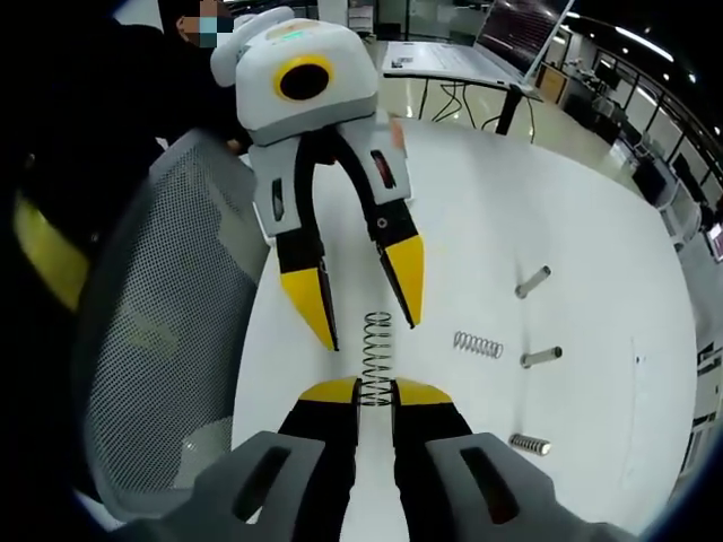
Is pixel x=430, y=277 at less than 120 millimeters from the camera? no
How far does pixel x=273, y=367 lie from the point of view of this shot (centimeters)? Its depth is about 21.8 centimeters.
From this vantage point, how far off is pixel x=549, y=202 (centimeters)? It's 31.5 centimeters away.
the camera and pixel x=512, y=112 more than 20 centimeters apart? yes
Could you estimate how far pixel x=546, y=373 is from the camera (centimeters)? I'd say 20.1 centimeters.
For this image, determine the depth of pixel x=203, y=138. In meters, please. That's 0.186 meters.
